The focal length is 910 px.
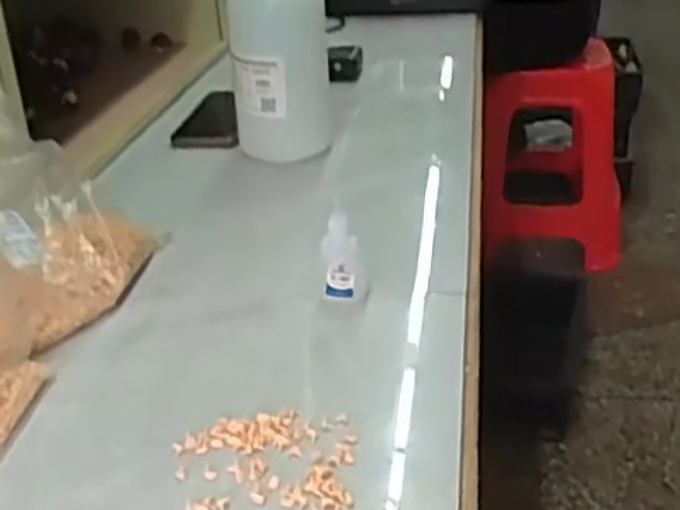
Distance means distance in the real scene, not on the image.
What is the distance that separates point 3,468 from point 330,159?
0.48m

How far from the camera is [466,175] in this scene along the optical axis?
37.84 inches

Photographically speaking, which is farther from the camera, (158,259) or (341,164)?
(341,164)

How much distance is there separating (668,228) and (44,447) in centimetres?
189.1

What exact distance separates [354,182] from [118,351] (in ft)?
1.24

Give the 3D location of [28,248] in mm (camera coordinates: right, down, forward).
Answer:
(-219, -4, 642)

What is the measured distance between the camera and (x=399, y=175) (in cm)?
95.0

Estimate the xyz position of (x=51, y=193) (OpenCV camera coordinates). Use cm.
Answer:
(-22.1, -4.7, 69.7)

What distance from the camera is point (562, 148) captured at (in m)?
2.44

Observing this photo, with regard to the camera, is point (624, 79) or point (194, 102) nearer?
point (194, 102)

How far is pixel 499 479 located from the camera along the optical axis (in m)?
1.53

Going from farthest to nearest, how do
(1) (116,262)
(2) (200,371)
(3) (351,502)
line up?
(1) (116,262) → (2) (200,371) → (3) (351,502)

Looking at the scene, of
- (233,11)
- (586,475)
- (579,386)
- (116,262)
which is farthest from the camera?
(579,386)

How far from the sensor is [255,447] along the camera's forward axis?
527 mm

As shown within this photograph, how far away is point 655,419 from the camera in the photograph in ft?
5.36

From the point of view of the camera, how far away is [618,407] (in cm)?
164.2

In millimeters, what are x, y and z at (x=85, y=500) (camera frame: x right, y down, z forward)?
(-143, 138, 513)

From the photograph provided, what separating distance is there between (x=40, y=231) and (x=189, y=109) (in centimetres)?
51.6

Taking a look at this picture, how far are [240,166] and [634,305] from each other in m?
1.30

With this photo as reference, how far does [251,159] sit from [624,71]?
82.72 inches

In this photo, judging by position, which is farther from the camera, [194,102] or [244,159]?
[194,102]

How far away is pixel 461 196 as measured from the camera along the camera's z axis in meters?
0.97

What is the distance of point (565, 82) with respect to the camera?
6.282 ft
